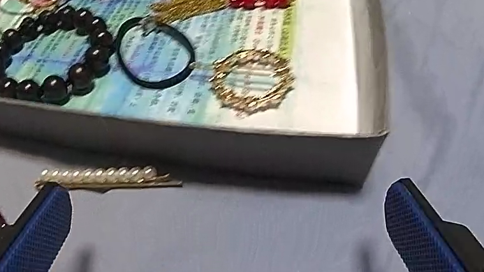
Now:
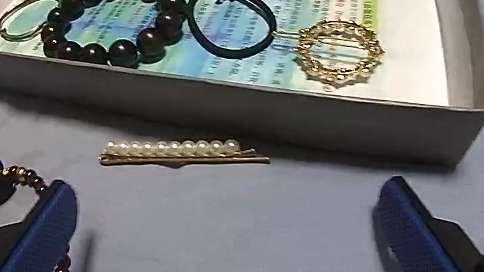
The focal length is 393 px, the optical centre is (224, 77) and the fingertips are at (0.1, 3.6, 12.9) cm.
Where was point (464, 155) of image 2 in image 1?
[367, 175]
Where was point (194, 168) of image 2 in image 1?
[117, 193]
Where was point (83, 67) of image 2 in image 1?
[17, 104]
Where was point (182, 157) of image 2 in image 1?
[106, 183]
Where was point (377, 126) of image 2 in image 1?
[280, 152]
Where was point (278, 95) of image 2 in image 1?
[187, 129]
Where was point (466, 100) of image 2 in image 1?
[368, 124]
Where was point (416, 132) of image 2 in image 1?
[317, 156]
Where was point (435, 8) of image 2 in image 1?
[352, 32]
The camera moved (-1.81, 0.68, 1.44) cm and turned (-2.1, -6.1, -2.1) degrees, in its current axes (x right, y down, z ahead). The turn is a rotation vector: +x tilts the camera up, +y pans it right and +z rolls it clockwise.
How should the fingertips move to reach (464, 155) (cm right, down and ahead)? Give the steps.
Match in image 1: (367, 175)
Lens distortion: too large to triangulate
Estimated depth ≈ 12.2 cm
Right of the camera ≈ 8.7 cm
Down from the camera ≈ 2.8 cm
Offset = (right, down, depth) − fingertips = (8.7, 2.8, 12.2) − (0.1, 3.6, 12.9) = (8.6, -0.8, -0.7) cm
Is that point where the fingertips would close? no
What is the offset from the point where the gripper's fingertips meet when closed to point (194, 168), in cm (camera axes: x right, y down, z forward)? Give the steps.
Match in image 1: (117, 193)
Lens distortion: too large to triangulate
Estimated depth ≈ 14.4 cm
Right of the camera = (x − centre x) × depth ÷ focal length = (194 − 224) × 14.4 ÷ 393 = -1.1 cm
Down from the camera = (y − centre y) × depth ÷ focal length = (168 − 77) × 14.4 ÷ 393 = 3.3 cm
Offset = (right, down, depth) − fingertips = (-1.1, 3.3, 14.4) − (0.1, 3.6, 12.9) = (-1.2, -0.3, 1.5) cm
Is that point where the fingertips would close? maybe
